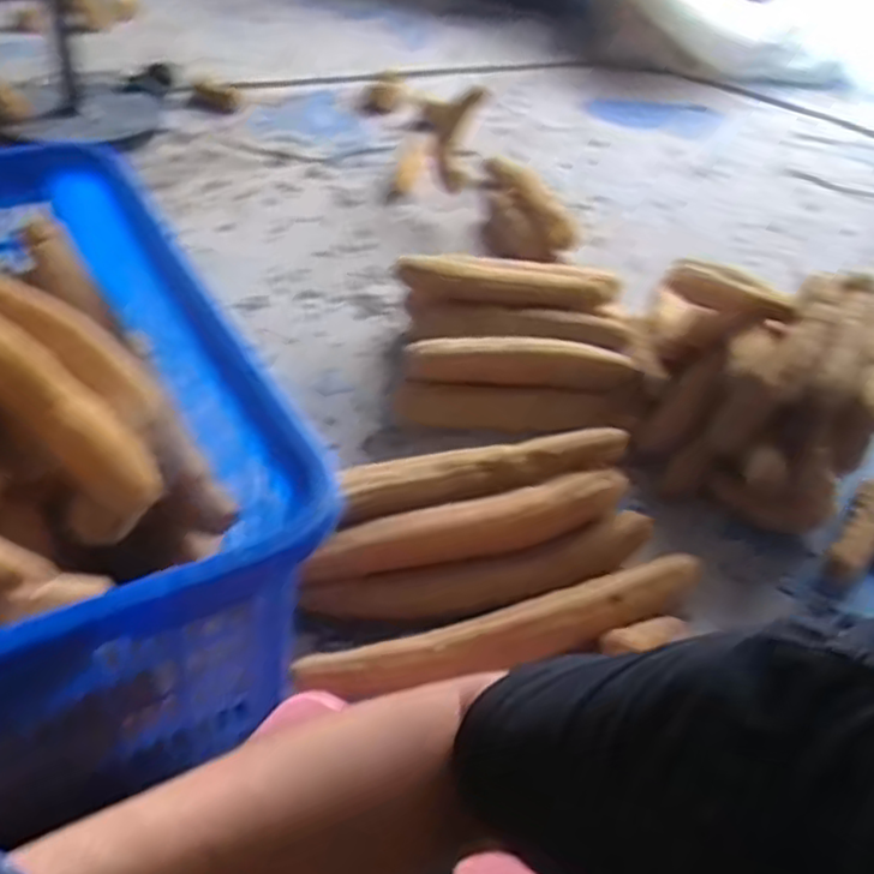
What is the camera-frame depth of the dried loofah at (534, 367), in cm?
139.5
